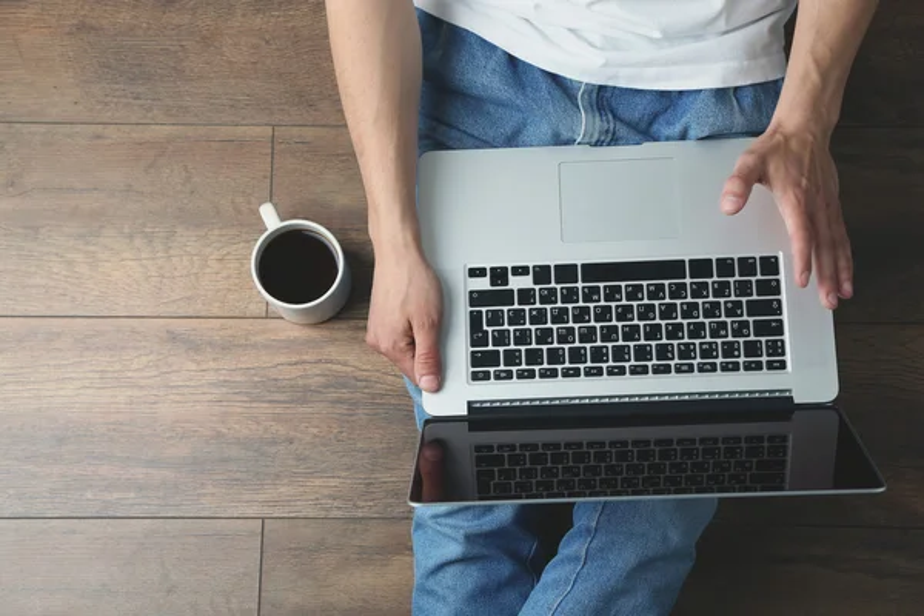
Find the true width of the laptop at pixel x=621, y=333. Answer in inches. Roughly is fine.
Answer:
13 in.
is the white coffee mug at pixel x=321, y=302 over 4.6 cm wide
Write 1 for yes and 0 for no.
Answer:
1
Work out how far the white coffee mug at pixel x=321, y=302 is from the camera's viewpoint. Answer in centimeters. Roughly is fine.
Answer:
146 cm.
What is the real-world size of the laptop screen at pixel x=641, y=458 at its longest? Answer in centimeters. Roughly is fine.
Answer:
36 cm.
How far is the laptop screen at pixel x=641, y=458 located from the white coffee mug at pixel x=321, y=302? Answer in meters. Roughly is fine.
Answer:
0.38 m.
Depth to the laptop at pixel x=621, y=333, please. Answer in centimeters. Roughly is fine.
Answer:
125 cm.
